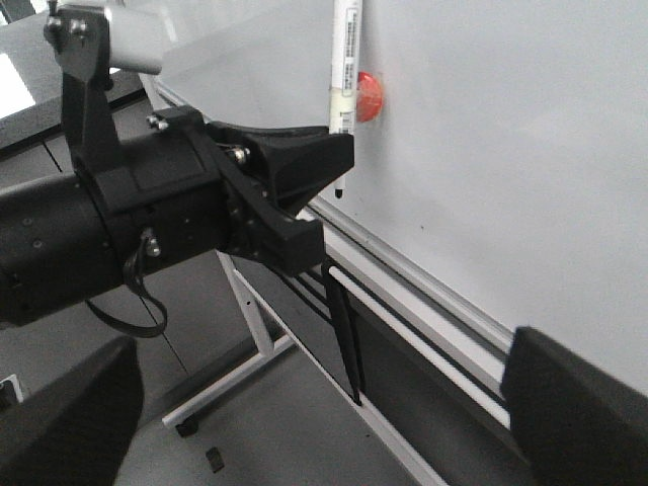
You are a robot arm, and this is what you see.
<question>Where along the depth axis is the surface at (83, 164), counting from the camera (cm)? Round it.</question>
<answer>~21 centimeters.</answer>
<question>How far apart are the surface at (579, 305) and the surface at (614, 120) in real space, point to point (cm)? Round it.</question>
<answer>~10 centimeters.</answer>
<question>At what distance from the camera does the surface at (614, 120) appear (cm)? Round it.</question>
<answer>~19 centimeters.</answer>
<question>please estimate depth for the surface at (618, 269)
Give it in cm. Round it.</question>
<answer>~23 centimeters.</answer>
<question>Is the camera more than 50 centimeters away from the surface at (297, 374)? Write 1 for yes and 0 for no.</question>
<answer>1</answer>
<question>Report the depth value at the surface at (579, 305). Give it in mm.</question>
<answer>~256 millimeters.</answer>
